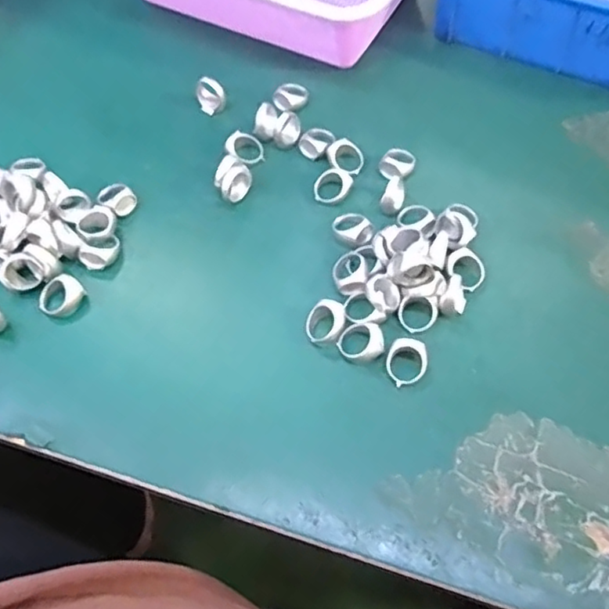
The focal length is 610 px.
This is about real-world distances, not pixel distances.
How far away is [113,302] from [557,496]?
0.972 feet

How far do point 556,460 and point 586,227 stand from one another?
170 millimetres

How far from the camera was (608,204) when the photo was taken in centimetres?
42.0

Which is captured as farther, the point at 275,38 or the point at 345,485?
the point at 275,38

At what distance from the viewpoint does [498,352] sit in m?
0.370

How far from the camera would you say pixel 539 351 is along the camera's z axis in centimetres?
36.8

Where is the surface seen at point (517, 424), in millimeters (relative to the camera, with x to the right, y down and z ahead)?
(124, 70, 347)

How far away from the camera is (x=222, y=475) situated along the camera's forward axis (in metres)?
0.355

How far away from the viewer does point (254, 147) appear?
466mm

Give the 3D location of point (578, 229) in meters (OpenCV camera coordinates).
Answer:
(0.190, -0.052, 0.413)

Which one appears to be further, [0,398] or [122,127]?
[122,127]

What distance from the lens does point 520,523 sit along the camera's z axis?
12.58 inches

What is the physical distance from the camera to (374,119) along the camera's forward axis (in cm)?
48.8

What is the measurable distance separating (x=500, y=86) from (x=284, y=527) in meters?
0.380

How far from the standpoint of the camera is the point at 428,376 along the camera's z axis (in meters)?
0.366

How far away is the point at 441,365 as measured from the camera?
370 millimetres

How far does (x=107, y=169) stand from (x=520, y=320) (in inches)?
12.62

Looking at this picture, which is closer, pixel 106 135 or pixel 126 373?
pixel 126 373

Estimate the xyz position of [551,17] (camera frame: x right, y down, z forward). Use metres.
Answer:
(0.187, -0.217, 0.454)

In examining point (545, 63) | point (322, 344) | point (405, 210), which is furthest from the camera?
point (545, 63)

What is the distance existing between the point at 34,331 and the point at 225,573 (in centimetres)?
72.0

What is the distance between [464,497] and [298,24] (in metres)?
0.356

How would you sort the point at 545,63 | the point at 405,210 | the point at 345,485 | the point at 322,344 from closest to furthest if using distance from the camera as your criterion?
the point at 345,485 → the point at 322,344 → the point at 405,210 → the point at 545,63
